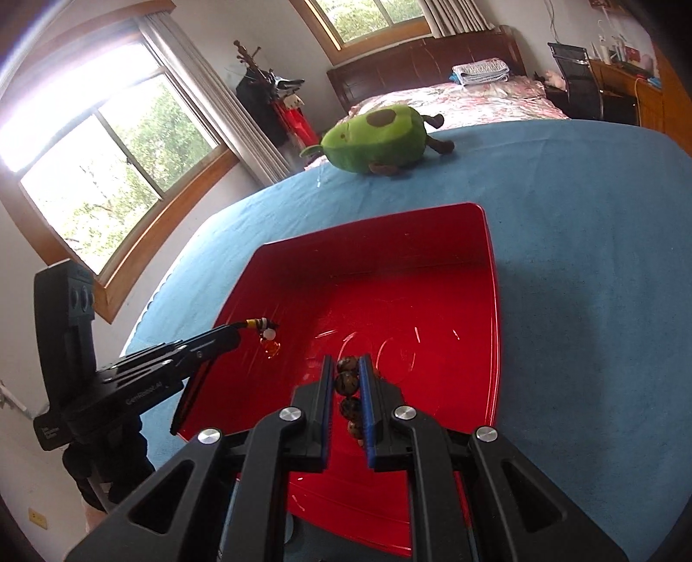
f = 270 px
Q1. Estimate the depth separation of the surface at column 504, row 391 relative to the surface at column 146, row 372. A rough figure will do.
A1. About 0.04 meters

Q2. How far is it from the surface at column 149, row 430 over to the surface at column 551, row 289? A rough figure will do.
A2. About 0.56 meters

Q3. Determine whether the surface at column 551, row 289 or the surface at column 494, row 219 is closer to the camera.
A3. The surface at column 551, row 289

Q4. How much is the distance from the surface at column 504, row 391 to the surface at column 494, row 219? A rough figure will do.
A4. About 0.18 meters

Q5. What's the z-distance of the surface at column 366, row 333 from the camera? A rough figure will do.
A5. About 0.24 meters

